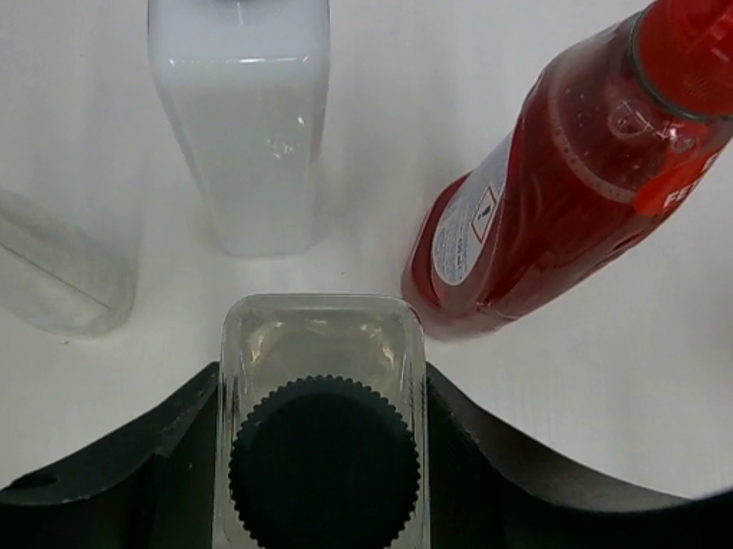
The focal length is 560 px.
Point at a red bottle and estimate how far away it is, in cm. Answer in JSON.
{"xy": [631, 113], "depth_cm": 12.4}
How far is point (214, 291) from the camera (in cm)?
28.8
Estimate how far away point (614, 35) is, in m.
0.128
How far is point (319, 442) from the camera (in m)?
0.103
